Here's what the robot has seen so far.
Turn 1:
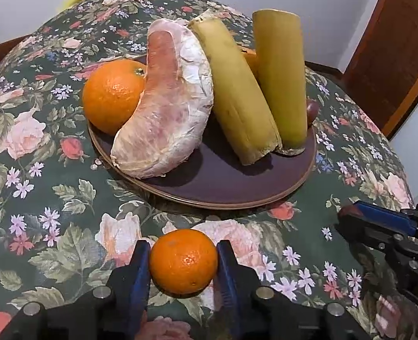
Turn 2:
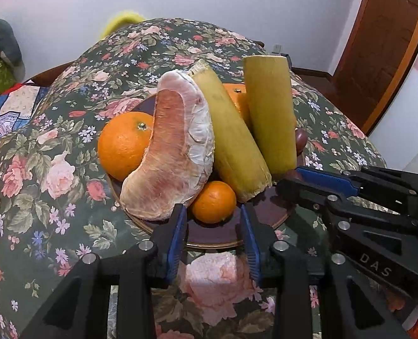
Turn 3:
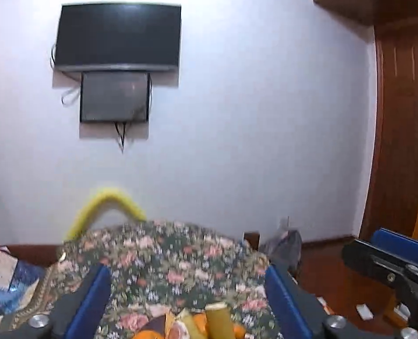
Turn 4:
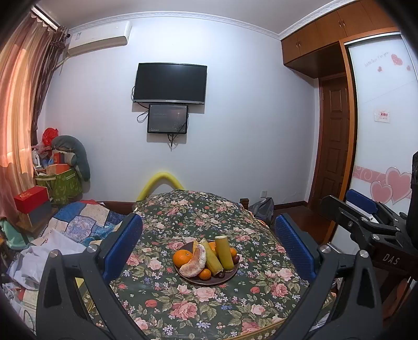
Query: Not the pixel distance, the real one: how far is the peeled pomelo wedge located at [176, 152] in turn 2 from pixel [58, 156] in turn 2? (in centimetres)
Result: 14.7 cm.
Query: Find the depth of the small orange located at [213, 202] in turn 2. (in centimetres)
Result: 13.0 cm.
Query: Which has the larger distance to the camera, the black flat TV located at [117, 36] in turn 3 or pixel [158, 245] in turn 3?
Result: The black flat TV located at [117, 36] in turn 3.
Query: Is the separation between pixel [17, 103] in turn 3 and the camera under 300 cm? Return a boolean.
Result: True
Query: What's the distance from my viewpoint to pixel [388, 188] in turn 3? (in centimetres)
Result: 189.1 cm.
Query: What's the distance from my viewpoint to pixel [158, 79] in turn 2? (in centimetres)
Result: 31.5 cm.
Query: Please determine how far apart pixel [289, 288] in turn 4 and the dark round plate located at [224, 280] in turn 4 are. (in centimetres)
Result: 19.6 cm.
